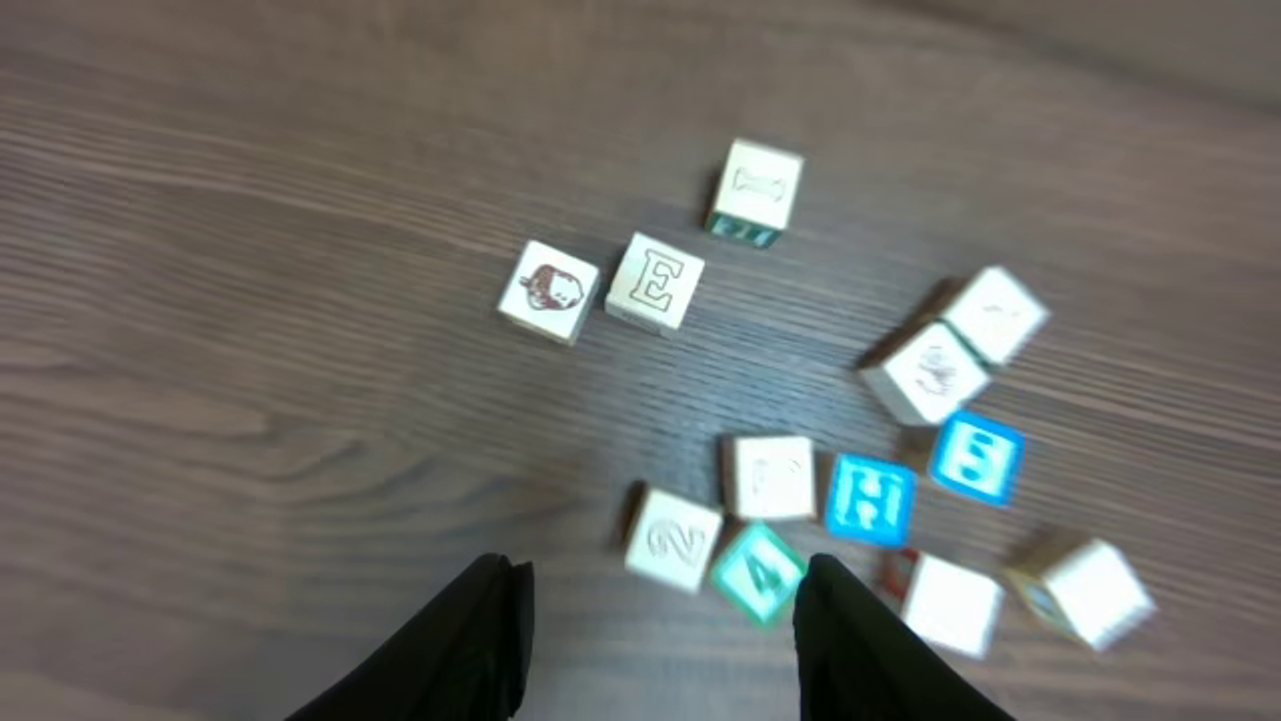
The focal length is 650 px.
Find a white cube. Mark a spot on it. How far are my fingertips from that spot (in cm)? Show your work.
Where the fingertips would meet: pixel (635, 592), depth ≈ 9.5 cm
White cube: pixel (655, 281), depth ≈ 25.3 cm
Forward = object depth - fingertip depth = 25.3 - 9.5 = 15.8 cm
Right of the fingertips ≈ 0.6 cm
Down from the fingertips ≈ -6.5 cm
Straight-line distance = √(forward² + right² + down²) = √(15.8² + 0.6² + (-6.5)²) = 17.1 cm
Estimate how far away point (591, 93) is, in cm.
29.2
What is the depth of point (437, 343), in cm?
27.7
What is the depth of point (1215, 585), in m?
0.28
